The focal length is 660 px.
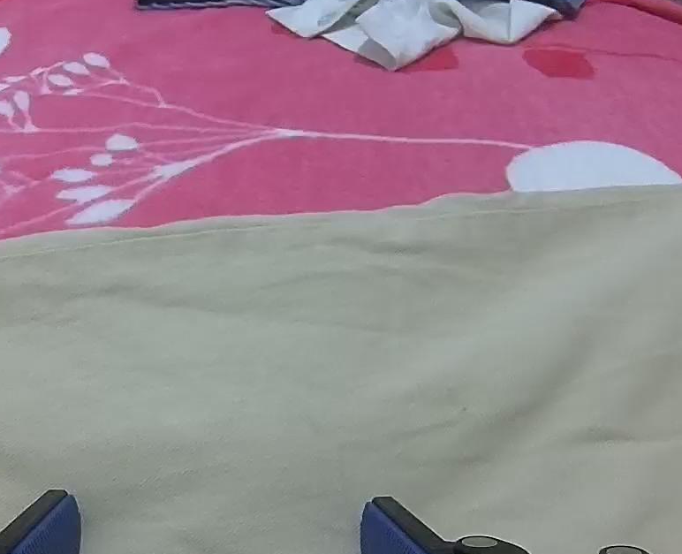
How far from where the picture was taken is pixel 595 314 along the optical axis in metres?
0.195

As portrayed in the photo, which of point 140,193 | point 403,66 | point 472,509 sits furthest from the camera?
point 403,66

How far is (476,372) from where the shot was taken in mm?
177

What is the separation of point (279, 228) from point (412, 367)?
0.066 meters

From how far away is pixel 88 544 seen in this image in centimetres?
13.2

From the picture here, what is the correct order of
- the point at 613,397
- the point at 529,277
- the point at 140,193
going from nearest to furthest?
the point at 613,397 → the point at 529,277 → the point at 140,193

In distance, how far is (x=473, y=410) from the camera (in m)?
0.168

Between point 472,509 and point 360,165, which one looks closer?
point 472,509

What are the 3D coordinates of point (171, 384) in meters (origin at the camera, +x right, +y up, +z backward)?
(-0.044, -0.028, -0.166)

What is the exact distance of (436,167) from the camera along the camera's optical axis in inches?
10.90

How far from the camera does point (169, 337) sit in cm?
17.7

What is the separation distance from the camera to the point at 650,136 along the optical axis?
0.319 metres

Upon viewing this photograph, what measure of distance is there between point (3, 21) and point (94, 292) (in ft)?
1.112

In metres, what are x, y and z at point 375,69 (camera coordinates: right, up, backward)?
(0.022, 0.115, -0.355)

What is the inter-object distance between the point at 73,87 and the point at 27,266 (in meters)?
0.172

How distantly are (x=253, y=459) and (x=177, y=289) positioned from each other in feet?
0.198

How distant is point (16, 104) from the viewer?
11.85 inches

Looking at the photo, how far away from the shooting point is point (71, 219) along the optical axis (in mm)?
228

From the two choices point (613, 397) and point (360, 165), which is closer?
point (613, 397)

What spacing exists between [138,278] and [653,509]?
0.157m

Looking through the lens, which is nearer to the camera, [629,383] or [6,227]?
[629,383]

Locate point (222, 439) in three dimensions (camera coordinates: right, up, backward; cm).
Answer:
(-2.9, -4.0, -15.6)

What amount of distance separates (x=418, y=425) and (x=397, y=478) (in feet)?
0.055
